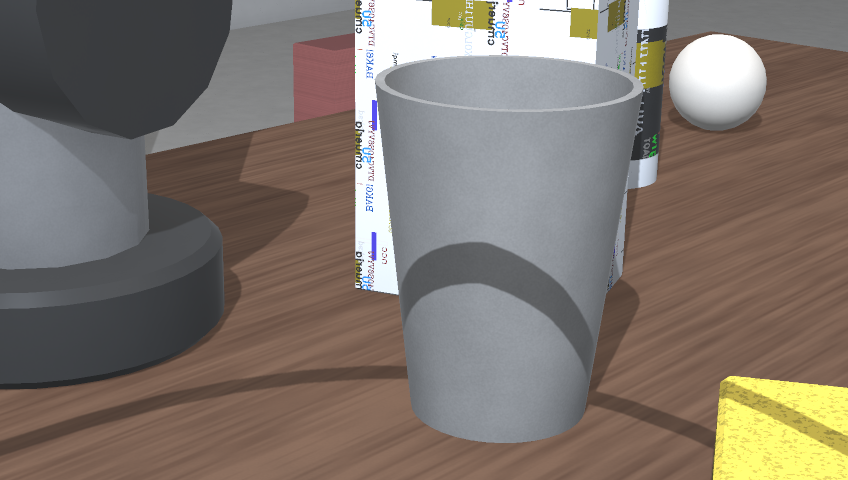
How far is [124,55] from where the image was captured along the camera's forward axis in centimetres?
46.6

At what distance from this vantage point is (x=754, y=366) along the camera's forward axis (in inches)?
19.86

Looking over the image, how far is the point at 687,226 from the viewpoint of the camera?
2.164 feet

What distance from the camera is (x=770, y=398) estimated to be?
405mm

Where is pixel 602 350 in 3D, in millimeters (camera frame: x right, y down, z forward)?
(66, 41, 517)

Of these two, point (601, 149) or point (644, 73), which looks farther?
point (644, 73)

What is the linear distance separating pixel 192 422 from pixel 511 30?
0.603 feet

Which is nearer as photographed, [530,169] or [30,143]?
[530,169]

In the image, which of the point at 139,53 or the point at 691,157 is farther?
the point at 691,157

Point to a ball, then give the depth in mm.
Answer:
(717, 82), 805 mm

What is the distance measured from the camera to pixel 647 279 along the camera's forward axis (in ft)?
1.935

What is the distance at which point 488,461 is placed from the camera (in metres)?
0.432

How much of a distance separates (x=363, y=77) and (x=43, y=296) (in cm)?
15.3

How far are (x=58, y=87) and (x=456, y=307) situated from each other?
14.4 centimetres

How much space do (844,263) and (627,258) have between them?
9.5 cm

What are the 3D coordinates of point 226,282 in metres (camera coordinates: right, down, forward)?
(-0.082, 0.018, 0.579)

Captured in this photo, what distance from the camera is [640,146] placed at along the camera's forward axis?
0.713 metres

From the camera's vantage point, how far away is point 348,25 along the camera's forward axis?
468.9 centimetres
